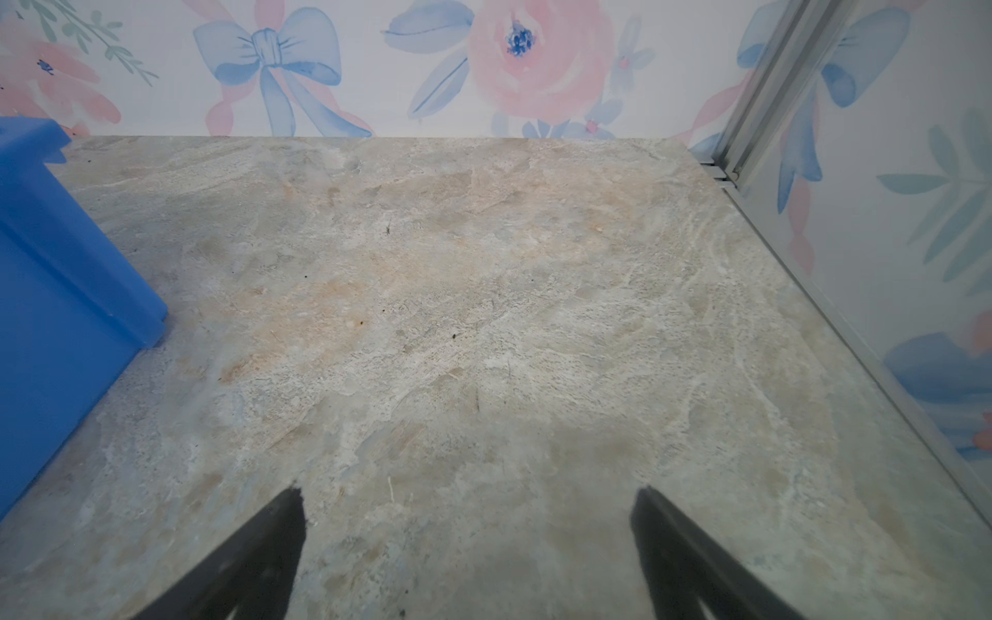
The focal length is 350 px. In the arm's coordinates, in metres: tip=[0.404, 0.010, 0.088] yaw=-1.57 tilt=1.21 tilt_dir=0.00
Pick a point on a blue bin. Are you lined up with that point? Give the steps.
Blue bin: pixel (80, 311)
Going straight down, the gripper lands at: (467, 560)
Error right in the image ≈ -0.202 m
Error up in the image ≈ 0.097 m
Image right, in the arm's axes = (cos(yaw), sin(yaw)) = (cos(-1.57), sin(-1.57)) = (0.001, -1.000)
Image up, in the arm's axes = (-sin(yaw), cos(yaw)) = (1.000, 0.001)
Move = error right × image right + error up × image up = -0.202 × (0.001, -1.000) + 0.097 × (1.000, 0.001) = (0.097, 0.202) m
Goal = tip + move = (0.404, 0.010) + (0.097, 0.202) = (0.501, 0.212) m
Distance to move = √(0.097² + 0.202²) = 0.224 m
Lined up (within 0.02 m)? 0.224 ≥ 0.02, so no
